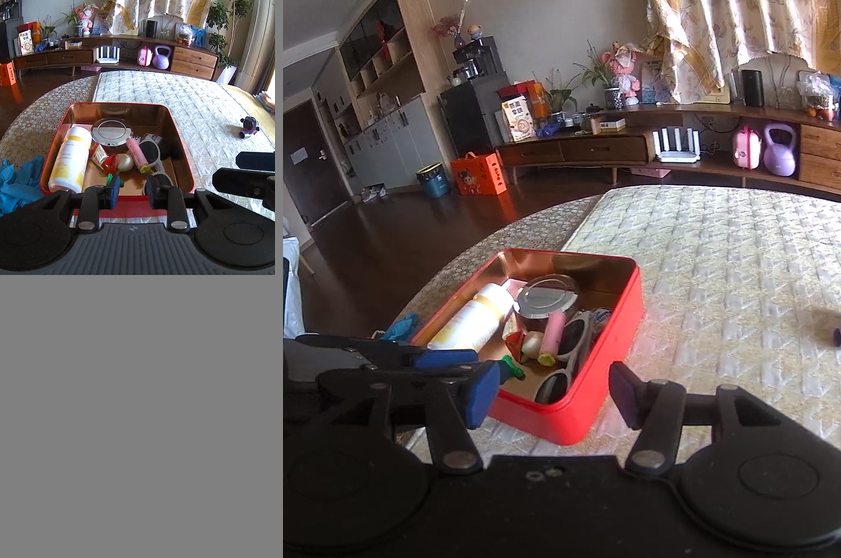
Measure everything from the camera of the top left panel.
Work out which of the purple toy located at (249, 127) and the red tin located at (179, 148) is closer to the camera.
red tin
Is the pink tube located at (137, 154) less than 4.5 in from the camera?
no
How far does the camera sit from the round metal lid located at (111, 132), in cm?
27
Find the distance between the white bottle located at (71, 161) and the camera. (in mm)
190
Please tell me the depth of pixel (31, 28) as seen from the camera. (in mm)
1336
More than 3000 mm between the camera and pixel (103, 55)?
no
